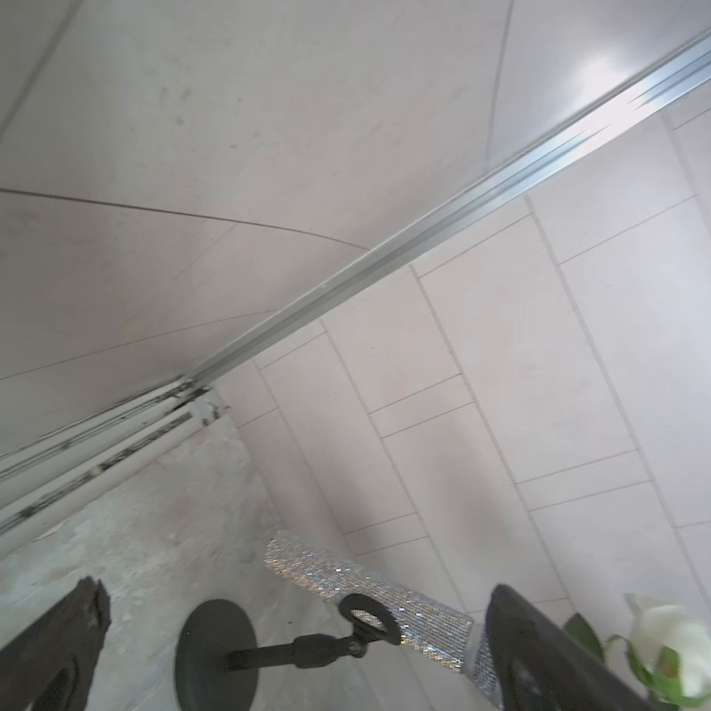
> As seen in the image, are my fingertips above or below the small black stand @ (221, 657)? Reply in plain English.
In the image, the fingertips are above the small black stand @ (221, 657).
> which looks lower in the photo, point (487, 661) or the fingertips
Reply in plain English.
In the photo, point (487, 661) appears lower than the fingertips.
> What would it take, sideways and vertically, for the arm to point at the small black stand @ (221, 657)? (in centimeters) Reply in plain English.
Adjust 8.1cm to the left and 34.6cm down.
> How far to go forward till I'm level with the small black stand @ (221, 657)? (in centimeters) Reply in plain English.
Around 17.0cm forward.
